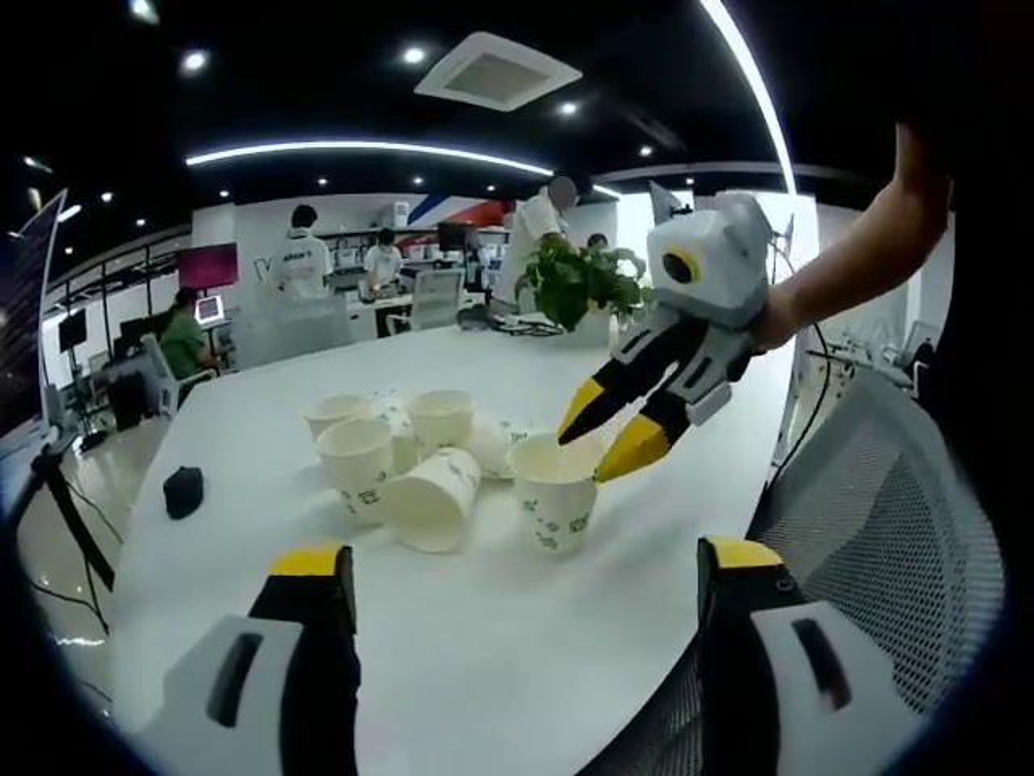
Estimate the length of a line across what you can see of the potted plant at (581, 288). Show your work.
Physical span ≈ 32.7 cm
Opposite edges: (523, 275), (637, 302)
Span in the image = √((637 − 523)² + (302 − 275)²) = 117 px
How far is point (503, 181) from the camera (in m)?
5.375
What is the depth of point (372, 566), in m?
0.235
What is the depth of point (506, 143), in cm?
374.6
